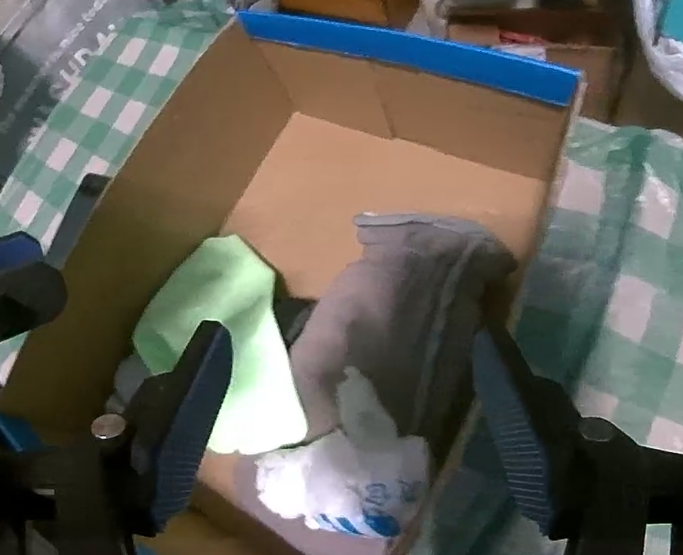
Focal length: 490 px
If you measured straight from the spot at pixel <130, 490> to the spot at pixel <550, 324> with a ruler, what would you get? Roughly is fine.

That's roughly 25 cm.

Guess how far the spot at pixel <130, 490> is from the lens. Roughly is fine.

It's about 7 cm away.

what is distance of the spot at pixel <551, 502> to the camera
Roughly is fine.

It's about 7 cm away.

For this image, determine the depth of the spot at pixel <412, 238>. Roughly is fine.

The spot at pixel <412, 238> sits about 25 cm away.

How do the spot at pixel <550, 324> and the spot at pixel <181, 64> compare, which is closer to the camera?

Should be the spot at pixel <550, 324>.

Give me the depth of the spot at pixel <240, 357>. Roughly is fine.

28 cm, roughly.

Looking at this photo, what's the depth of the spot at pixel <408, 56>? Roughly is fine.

Depth: 25 cm.

